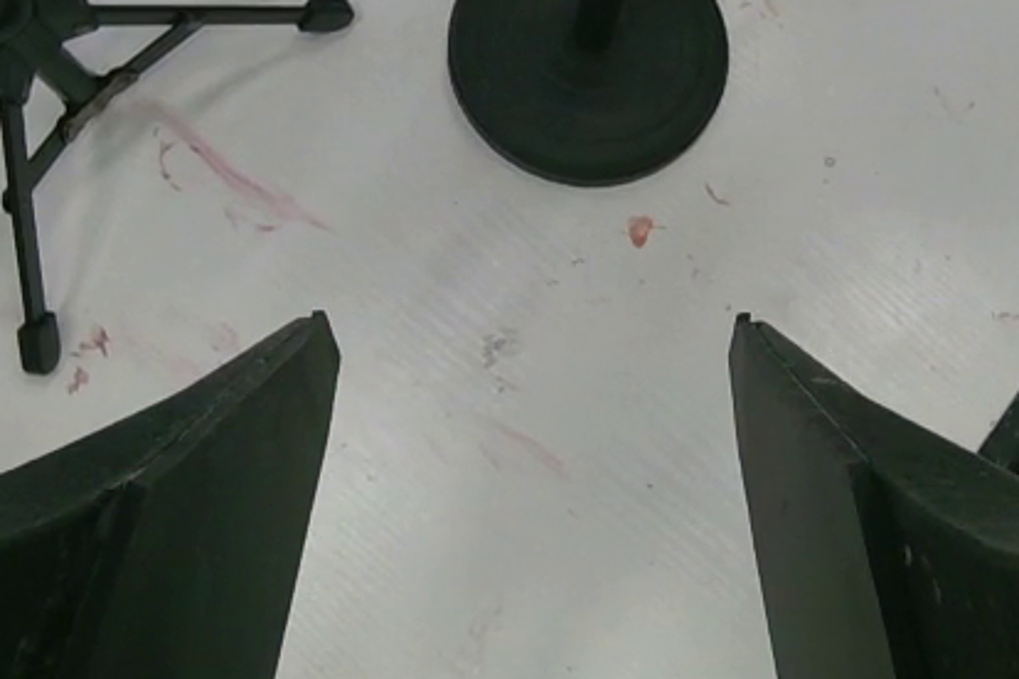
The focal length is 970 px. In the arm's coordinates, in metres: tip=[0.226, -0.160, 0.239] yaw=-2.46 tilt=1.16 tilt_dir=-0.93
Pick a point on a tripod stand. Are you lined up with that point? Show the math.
Tripod stand: pixel (20, 15)
Where the gripper would land if it went straight down: (507, 444)
Offset right in the image ≈ -0.153 m
Offset up in the image ≈ 0.122 m
Image right, in the arm's axes = (cos(yaw), sin(yaw)) = (cos(-2.46), sin(-2.46)) = (-0.777, -0.630)
Image up, in the arm's axes = (-sin(yaw), cos(yaw)) = (0.630, -0.777)
Move = offset right * image right + offset up * image up = -0.153 * (-0.777, -0.630) + 0.122 * (0.630, -0.777) = (0.196, 0.002) m
Goal = tip + move = (0.226, -0.160) + (0.196, 0.002) = (0.422, -0.158) m
Length of the move = sqrt(0.196^2 + 0.002^2) = 0.196 m
Lined up (within 0.02 m)? 0.196 >= 0.02, so no
